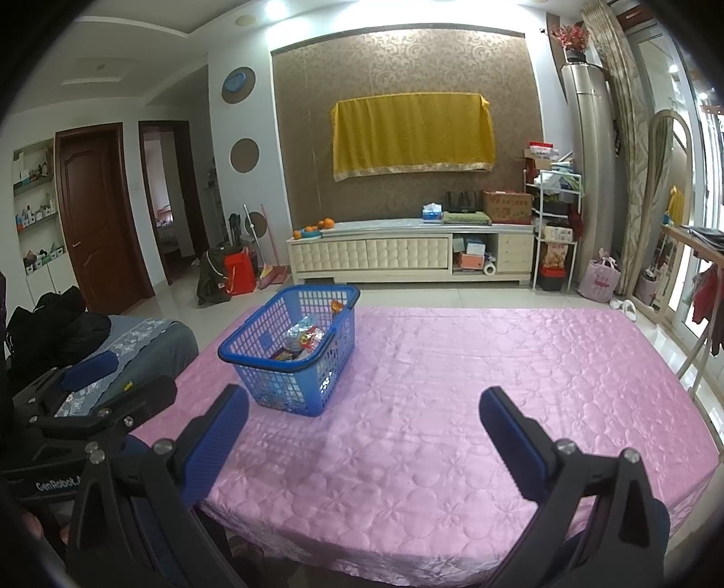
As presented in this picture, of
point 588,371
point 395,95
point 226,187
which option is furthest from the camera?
point 226,187

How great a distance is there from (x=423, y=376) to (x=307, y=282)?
1.735 metres

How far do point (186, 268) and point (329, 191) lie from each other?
238.9cm

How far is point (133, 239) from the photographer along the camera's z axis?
2079mm

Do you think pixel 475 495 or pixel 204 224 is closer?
pixel 475 495

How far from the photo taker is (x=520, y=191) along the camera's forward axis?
1.691 m

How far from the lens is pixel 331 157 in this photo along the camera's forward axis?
6.114ft

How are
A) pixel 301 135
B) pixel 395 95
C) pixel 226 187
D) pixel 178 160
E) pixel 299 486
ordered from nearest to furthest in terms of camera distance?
pixel 299 486 < pixel 395 95 < pixel 301 135 < pixel 226 187 < pixel 178 160

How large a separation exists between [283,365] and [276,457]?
143 millimetres

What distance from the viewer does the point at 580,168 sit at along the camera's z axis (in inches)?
48.93

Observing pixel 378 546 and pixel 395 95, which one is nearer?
pixel 378 546

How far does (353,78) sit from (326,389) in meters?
2.107

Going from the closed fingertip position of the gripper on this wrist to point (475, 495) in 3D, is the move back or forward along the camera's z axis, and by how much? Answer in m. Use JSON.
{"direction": "forward", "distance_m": 0.132}

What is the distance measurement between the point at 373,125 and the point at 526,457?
2.031m

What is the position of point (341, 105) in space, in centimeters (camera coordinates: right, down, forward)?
(-15.6, -143.4, 158.4)

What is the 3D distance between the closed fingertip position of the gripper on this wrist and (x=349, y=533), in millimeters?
248

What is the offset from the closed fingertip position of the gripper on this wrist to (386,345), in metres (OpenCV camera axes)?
(0.047, 0.042, 0.441)

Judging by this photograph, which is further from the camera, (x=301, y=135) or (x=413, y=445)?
(x=301, y=135)

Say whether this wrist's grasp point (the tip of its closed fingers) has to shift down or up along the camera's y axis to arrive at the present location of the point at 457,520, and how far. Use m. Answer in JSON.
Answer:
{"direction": "down", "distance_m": 0.210}

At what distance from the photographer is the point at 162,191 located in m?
3.189

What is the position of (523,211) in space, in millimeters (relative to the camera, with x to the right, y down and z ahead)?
(1047, -629, 1525)

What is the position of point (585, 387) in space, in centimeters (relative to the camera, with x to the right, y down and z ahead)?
(39.9, 14.4, 36.4)

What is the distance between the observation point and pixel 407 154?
5.536 ft

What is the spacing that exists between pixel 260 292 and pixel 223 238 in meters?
1.781

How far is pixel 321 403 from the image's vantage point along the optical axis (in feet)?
1.358

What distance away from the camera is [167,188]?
3.024 metres

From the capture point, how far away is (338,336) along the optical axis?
1.427ft
